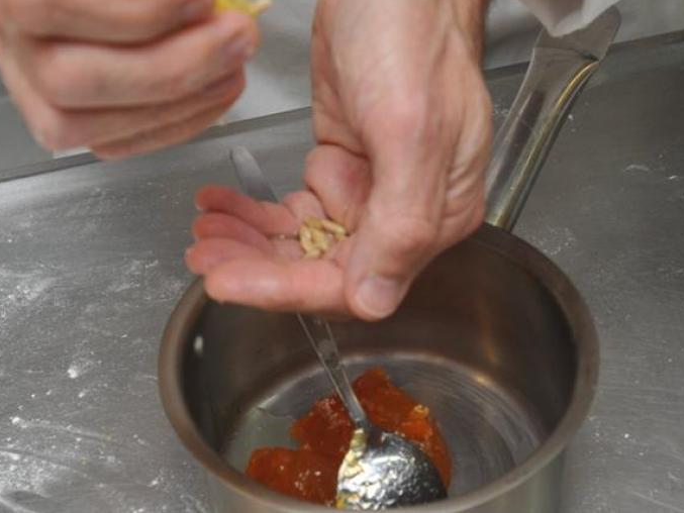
Q: What's the z-distance of the metal spoon at (x=370, y=444) from the camera in inches?
A: Looks like 26.0 inches.
Q: So how far away from us is point (x=138, y=168) in this picture in inches?
A: 34.0 inches or so.
Q: What distance separates the spoon handle at (x=307, y=322) from the camera in inches?
A: 26.6 inches from the camera.
